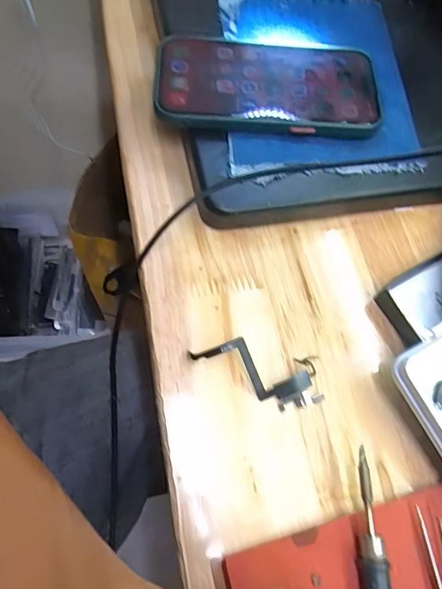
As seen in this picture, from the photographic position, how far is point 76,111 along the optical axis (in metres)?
0.89

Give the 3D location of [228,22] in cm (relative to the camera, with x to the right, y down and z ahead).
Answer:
(0.6, -19.8, 33.0)

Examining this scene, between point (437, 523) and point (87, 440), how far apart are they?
29.0 cm

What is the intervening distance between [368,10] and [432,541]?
358 millimetres

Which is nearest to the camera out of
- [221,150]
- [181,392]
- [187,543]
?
[187,543]

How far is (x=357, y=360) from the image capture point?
266 mm

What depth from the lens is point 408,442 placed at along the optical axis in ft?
0.83

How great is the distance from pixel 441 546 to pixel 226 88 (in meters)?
0.28

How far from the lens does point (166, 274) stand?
27.5 centimetres

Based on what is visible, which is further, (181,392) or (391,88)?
(391,88)

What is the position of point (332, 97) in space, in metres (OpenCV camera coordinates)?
(0.074, -0.130, 0.300)

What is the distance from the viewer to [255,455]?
0.788 feet

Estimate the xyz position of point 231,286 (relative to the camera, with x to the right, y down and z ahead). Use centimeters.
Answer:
(0.6, -0.5, 27.7)

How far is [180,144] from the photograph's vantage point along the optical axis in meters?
0.31

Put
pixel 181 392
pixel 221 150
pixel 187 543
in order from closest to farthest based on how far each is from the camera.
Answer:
pixel 187 543 < pixel 181 392 < pixel 221 150

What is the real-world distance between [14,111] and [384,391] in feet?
2.96

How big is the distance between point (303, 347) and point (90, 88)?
2.494ft

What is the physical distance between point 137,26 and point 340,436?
333mm

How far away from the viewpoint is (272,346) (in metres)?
0.26

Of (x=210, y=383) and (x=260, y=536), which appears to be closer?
(x=260, y=536)

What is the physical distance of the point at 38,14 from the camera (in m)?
0.66

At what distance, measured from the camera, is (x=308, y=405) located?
0.823ft

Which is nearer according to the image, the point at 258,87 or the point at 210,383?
the point at 210,383
